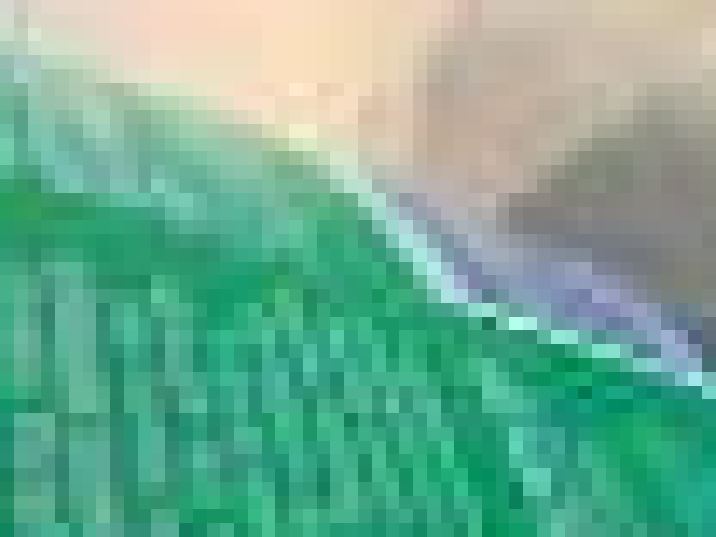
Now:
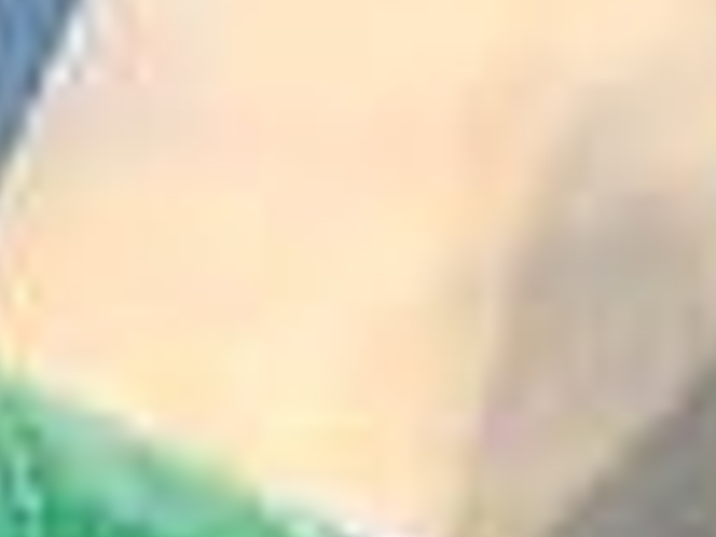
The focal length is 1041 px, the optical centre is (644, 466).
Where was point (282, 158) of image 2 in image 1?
[208, 25]
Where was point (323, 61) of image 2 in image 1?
out of view
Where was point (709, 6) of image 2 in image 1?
out of view
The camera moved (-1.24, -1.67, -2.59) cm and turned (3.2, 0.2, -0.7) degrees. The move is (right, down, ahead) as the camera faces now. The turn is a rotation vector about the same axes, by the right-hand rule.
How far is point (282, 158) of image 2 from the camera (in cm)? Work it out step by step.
Same point in image 1: (208, 25)
Lens distortion: too large to triangulate
Depth ≈ 29.3 cm
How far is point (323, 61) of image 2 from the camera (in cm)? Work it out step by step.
Same point in image 1: out of view, so can't triangulate
Depth ≈ 28.4 cm
